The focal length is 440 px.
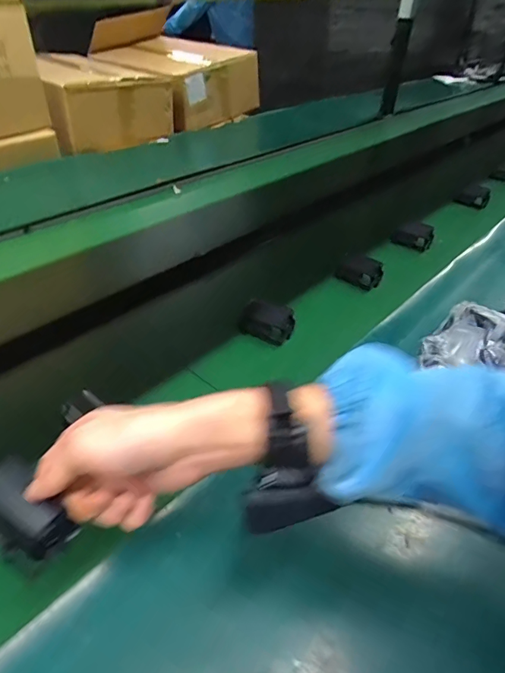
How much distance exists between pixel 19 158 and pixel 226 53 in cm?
111.0

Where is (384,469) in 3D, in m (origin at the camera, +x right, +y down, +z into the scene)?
(0.083, 0.084, 0.280)

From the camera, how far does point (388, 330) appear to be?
64.7 cm

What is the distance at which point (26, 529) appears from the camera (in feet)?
1.00

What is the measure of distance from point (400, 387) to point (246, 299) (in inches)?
22.30

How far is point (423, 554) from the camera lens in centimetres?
46.7

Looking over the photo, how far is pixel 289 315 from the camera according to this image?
0.63 meters

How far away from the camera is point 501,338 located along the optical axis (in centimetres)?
58.2

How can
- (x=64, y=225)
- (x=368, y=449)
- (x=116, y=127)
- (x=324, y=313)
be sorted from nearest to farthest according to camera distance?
(x=368, y=449) < (x=324, y=313) < (x=64, y=225) < (x=116, y=127)

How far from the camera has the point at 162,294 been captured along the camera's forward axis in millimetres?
789

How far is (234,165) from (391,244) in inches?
19.31

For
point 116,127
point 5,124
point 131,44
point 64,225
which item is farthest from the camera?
point 131,44

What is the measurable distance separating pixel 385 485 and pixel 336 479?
0.03 m

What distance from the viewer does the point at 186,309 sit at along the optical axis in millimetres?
808

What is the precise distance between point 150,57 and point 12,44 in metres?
0.91

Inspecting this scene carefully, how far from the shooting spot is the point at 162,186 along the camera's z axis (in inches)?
40.34

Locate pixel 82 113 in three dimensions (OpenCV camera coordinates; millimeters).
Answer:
(-483, -635, 1259)

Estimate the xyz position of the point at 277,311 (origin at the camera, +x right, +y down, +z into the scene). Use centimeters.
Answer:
(3.5, -3.5, 63.0)

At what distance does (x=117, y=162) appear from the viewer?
127.6 cm

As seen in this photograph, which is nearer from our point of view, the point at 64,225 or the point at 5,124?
the point at 64,225

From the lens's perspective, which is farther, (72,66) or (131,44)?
(131,44)

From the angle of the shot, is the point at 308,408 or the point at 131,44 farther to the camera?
the point at 131,44

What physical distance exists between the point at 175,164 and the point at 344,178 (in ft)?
2.35
